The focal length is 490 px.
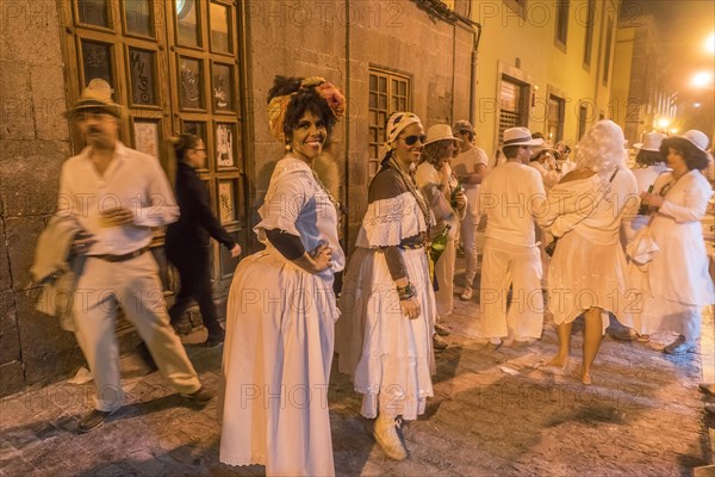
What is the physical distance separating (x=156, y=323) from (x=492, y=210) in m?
2.83

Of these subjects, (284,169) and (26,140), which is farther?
(26,140)

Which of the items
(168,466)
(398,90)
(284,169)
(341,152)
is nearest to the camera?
(284,169)

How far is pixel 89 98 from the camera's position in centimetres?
285

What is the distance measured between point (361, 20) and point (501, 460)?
18.7 ft

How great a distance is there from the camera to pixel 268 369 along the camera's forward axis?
2.32 meters

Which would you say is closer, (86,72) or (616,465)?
(616,465)

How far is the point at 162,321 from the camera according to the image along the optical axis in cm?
318

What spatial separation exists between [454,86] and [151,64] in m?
6.23

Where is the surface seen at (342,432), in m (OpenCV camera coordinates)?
(-0.10, 1.25, 3.15)

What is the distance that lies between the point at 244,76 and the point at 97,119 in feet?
7.80

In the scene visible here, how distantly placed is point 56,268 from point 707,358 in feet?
17.4

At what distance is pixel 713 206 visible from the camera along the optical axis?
650 centimetres

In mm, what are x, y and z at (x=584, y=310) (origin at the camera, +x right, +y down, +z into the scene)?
(1786, 567, 3826)

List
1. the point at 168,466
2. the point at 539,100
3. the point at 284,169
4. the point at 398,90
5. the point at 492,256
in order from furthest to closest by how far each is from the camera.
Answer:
the point at 539,100 → the point at 398,90 → the point at 492,256 → the point at 168,466 → the point at 284,169

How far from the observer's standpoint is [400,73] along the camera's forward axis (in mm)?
7664

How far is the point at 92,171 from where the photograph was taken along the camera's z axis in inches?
115

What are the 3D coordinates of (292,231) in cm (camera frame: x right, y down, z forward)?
(-30, -3, 223)

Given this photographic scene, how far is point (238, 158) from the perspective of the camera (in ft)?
16.9

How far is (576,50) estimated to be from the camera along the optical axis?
16.9 meters

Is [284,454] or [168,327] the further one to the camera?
[168,327]

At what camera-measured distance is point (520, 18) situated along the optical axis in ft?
38.3

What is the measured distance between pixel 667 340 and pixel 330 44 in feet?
16.5
